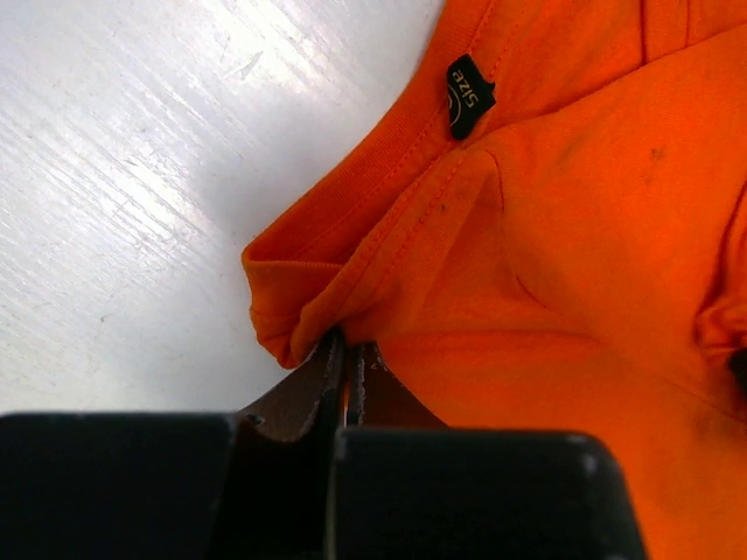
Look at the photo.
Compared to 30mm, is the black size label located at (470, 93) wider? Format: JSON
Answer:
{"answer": false}
